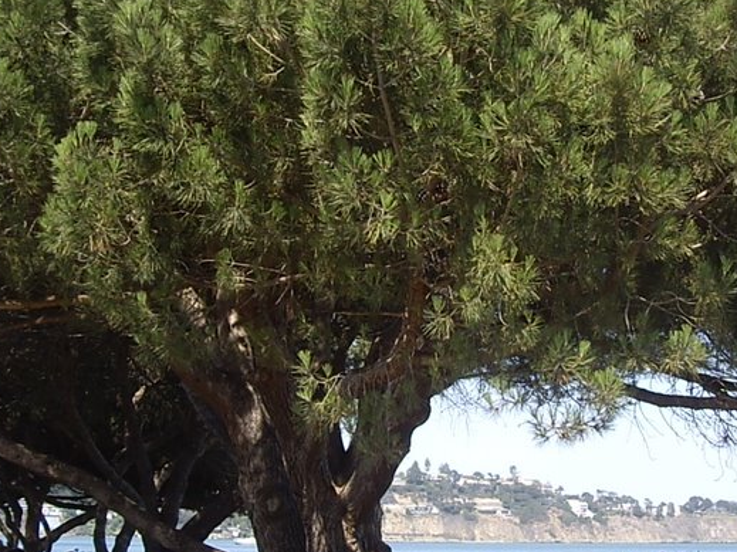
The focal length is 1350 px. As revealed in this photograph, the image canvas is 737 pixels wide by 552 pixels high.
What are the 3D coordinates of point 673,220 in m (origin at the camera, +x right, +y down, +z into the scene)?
(1.76, -0.32, 7.73)

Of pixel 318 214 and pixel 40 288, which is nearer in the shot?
pixel 318 214

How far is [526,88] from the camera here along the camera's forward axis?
7327 mm

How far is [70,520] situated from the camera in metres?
29.1

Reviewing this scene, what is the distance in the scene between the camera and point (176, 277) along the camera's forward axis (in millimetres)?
8844

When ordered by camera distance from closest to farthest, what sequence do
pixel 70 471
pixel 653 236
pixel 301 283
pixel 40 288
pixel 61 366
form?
1. pixel 653 236
2. pixel 301 283
3. pixel 40 288
4. pixel 70 471
5. pixel 61 366

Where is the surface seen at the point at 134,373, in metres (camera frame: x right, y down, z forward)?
(-3.09, 1.30, 18.12)

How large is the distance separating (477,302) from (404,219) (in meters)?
0.69

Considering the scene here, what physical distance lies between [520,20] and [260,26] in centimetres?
148

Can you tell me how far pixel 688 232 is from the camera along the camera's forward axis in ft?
25.6

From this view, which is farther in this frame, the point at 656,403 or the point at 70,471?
the point at 70,471

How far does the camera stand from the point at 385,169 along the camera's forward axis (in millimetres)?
7601

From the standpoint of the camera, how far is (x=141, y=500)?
65.4 ft

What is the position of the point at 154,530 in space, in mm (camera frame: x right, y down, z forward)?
(-2117, 2516, 13435)

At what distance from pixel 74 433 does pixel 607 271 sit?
11540mm

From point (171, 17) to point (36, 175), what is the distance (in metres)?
1.43

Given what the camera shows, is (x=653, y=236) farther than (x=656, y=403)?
No

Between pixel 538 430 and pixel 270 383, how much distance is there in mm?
4420

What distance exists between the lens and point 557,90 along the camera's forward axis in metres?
7.27

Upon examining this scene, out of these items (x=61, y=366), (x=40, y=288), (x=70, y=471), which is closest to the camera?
(x=40, y=288)

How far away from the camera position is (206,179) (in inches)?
311

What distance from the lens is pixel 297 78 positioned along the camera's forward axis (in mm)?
7941

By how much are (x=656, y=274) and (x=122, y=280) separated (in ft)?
10.9
